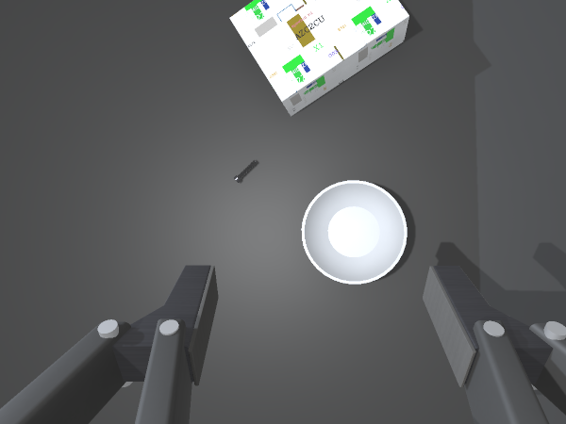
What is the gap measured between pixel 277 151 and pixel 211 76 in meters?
0.130

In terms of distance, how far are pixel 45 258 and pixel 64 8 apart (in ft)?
1.134

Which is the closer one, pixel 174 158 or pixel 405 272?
pixel 405 272

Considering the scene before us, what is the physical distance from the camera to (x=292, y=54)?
0.415 metres

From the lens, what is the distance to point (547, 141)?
0.412 m

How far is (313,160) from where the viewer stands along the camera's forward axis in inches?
18.14

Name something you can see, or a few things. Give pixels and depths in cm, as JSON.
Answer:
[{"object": "bowl", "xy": [354, 232], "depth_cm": 44.3}, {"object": "bolt", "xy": [244, 171], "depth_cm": 47.0}, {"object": "box", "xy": [319, 36], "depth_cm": 41.0}]

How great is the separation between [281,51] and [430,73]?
0.170 metres

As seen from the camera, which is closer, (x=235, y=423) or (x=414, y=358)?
(x=414, y=358)

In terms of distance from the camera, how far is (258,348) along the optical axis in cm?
46.3

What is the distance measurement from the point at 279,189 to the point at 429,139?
0.179 meters

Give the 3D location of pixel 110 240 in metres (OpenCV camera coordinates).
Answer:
(-0.224, 0.037, 0.508)

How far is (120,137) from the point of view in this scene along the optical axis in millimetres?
513

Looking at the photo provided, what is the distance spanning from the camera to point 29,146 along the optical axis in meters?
0.540

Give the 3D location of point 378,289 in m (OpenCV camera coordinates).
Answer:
(0.108, 0.088, 0.439)

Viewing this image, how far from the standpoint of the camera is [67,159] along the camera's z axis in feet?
1.730

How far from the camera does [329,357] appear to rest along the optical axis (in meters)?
0.446
